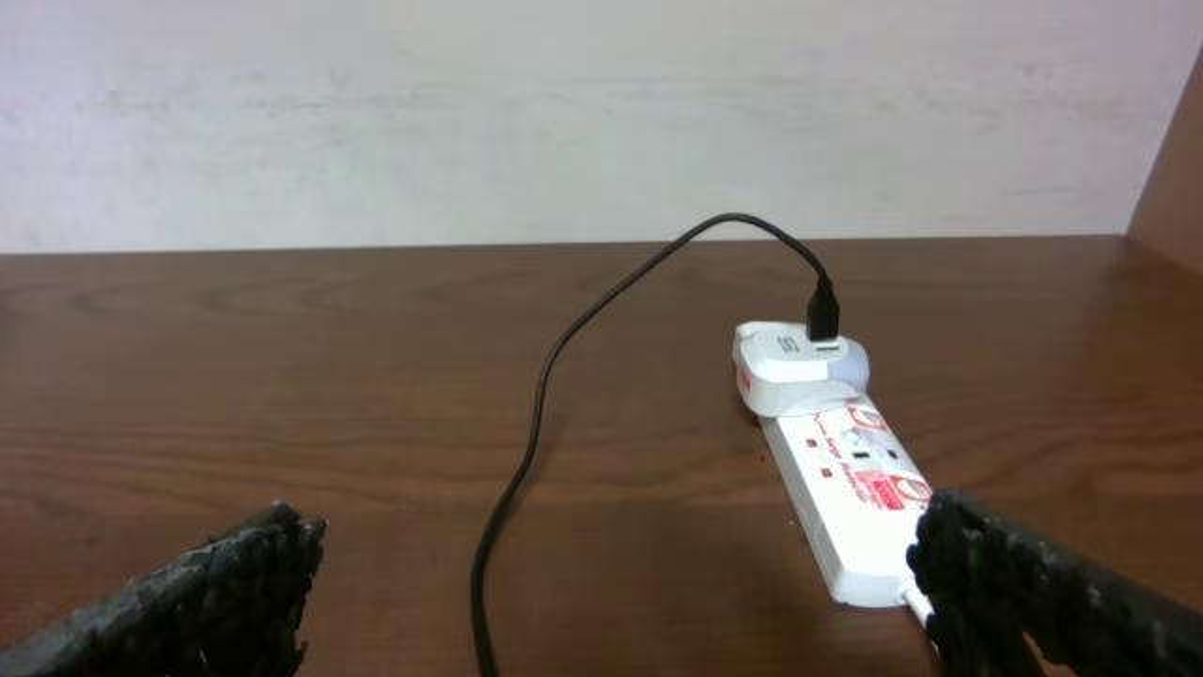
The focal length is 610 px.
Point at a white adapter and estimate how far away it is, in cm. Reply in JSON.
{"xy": [858, 488], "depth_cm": 29.7}
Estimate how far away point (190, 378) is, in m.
0.430
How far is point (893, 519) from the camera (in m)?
0.280
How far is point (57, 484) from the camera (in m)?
0.343
